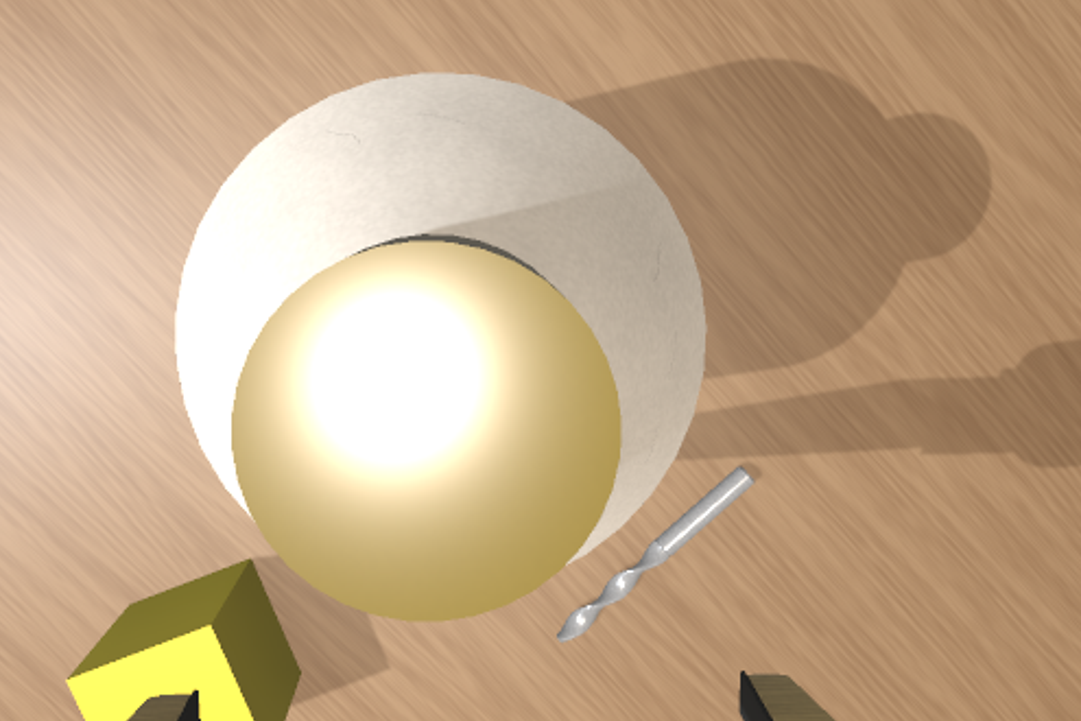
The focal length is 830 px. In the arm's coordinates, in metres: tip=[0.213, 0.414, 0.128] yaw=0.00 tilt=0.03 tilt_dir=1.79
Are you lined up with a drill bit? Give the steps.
Drill bit: pixel (660, 549)
Spot straight below the gripper: (469, 478)
Error right in the picture ≈ 0.047 m
Error up in the picture ≈ -0.017 m
Picture right, in the arm's axes = (cos(yaw), sin(yaw)) = (cos(0.00), sin(0.00)) = (1.000, 0.000)
Picture up, in the arm's axes = (-sin(yaw), cos(yaw)) = (0.000, 1.000)
Move = error right * picture right + error up * picture up = 0.047 * (1.000, 0.000) + (-0.017) * (0.000, 1.000) = (0.047, -0.017) m
Goal = tip + move = (0.213, 0.414) + (0.047, -0.017) = (0.260, 0.397) m
Length of the move = sqrt(0.047^2 + (-0.017)^2) = 0.050 m
Lined up (within 0.02 m)? 0.050 >= 0.02, so no
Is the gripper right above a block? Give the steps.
Block: pixel (202, 652)
Spot straight below the gripper: (469, 478)
Error right in the picture ≈ -0.056 m
Error up in the picture ≈ -0.025 m
Picture right, in the arm's axes = (cos(yaw), sin(yaw)) = (cos(0.00), sin(0.00)) = (1.000, 0.000)
Picture up, in the arm's axes = (-sin(yaw), cos(yaw)) = (0.000, 1.000)
Move = error right * picture right + error up * picture up = -0.056 * (1.000, 0.000) + (-0.025) * (0.000, 1.000) = (-0.056, -0.025) m
Goal = tip + move = (0.213, 0.414) + (-0.056, -0.025) = (0.157, 0.389) m
Length of the move = sqrt((-0.056)^2 + (-0.025)^2) = 0.061 m
Lined up (within 0.02 m)? 0.061 >= 0.02, so no
